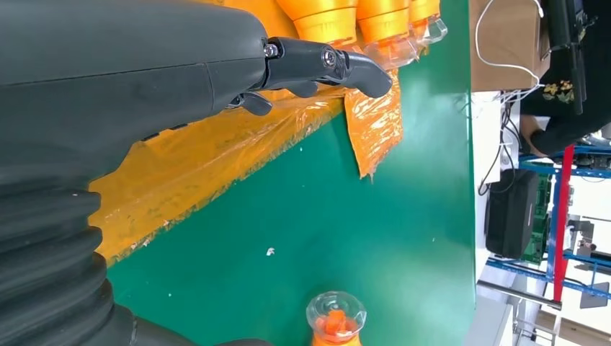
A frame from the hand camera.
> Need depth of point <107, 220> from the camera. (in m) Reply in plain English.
The estimated depth of point <107, 220> from the camera is 0.212 m.
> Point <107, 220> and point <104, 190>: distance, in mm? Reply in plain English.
Point <104, 190> lies at a distance from point <107, 220> of about 20 mm.
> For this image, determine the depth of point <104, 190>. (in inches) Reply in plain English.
Looking through the camera, point <104, 190> is about 8.2 in away.
